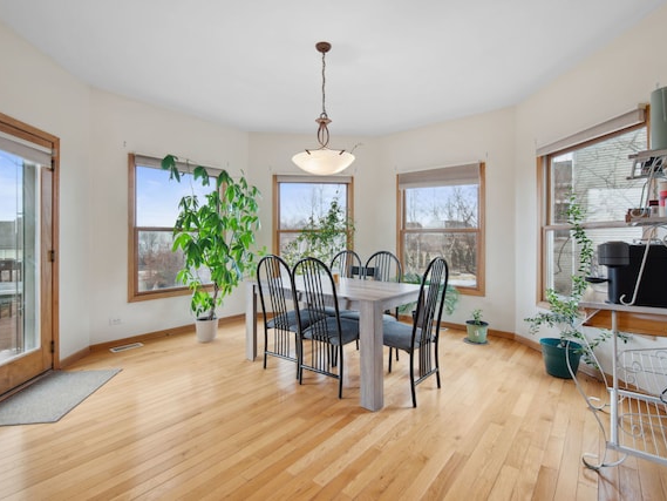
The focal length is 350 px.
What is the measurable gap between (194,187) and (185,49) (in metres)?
1.88

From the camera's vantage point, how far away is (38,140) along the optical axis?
286 cm

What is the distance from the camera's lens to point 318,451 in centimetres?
191

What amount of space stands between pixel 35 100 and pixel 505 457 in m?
4.22

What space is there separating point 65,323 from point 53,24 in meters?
2.46

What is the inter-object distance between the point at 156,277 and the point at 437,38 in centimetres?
378

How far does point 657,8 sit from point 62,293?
5.18 meters

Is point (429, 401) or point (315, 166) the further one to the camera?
point (315, 166)

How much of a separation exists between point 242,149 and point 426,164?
2563mm

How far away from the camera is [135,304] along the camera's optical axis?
391 centimetres

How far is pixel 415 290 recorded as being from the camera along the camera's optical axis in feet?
8.92

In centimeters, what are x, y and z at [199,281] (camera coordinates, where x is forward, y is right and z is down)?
(417, -161, 37)

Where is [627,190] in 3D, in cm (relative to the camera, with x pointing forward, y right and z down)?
(273, 232, -47)

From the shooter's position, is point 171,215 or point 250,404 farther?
point 171,215

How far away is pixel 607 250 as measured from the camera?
1.62 meters

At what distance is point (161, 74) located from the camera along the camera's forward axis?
3.23 metres

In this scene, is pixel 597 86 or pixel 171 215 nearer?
pixel 597 86

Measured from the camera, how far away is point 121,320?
12.5 feet

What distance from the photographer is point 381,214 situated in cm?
509

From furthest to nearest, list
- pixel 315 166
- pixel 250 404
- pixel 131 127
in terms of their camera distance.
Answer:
pixel 131 127 → pixel 315 166 → pixel 250 404

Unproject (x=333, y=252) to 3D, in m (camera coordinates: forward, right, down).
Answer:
(4.77, 0.00, 0.03)

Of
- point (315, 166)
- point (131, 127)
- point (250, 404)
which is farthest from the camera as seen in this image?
point (131, 127)

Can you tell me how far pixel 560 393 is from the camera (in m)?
2.61
